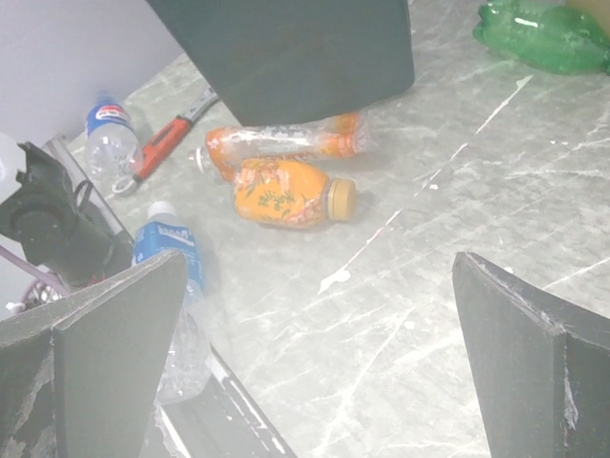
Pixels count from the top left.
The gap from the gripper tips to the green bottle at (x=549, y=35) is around 43.6 centimeters.
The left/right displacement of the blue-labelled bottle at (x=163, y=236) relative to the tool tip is 16.4 centimeters to the left.
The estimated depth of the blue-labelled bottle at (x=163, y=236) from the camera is 44.8 centimeters.
